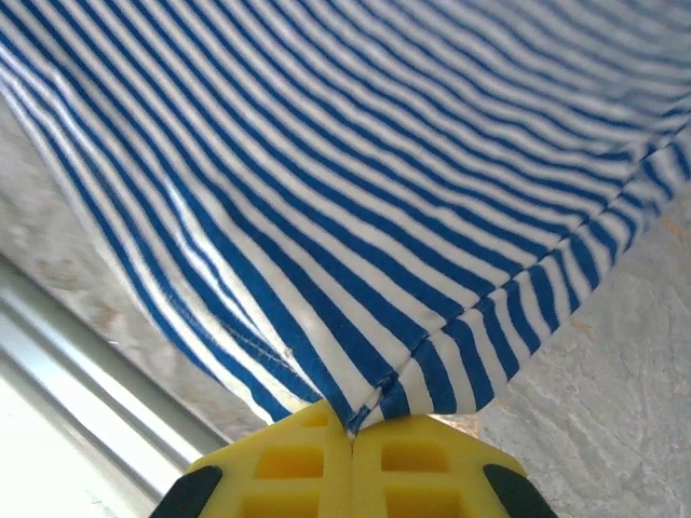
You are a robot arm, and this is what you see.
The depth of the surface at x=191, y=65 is 22.1 cm.
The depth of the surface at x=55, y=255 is 26.3 cm.
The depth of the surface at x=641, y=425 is 16.6 cm.
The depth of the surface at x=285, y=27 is 20.6 cm.
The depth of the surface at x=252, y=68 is 21.2 cm.
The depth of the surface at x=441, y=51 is 18.7 cm.
